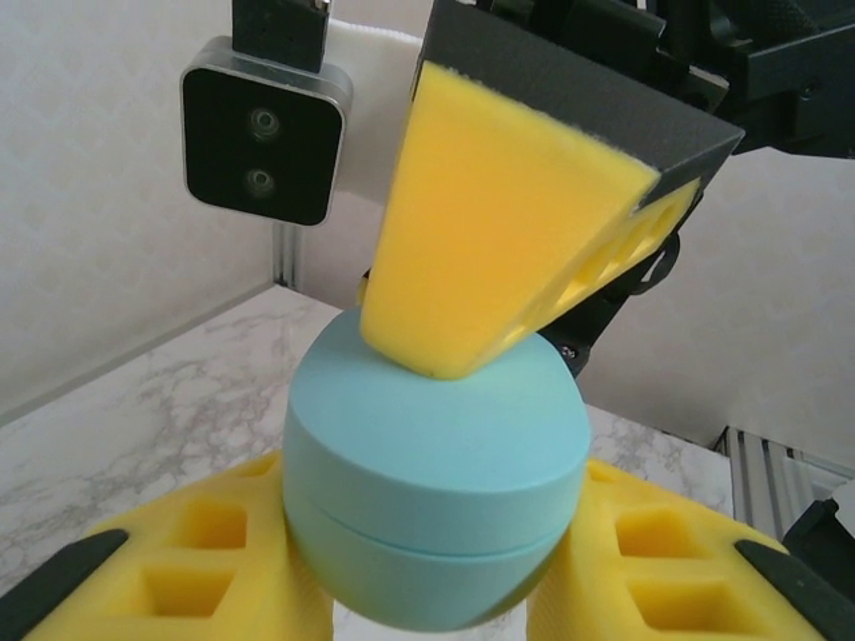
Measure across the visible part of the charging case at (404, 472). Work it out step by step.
Physical span: about 3.6 cm
Endpoints: (284, 456), (579, 497)
Apparent span = sqrt((579 - 284)^2 + (497 - 456)^2) = 298 px
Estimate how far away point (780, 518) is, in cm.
56.7
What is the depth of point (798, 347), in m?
0.627
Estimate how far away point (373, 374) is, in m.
0.069
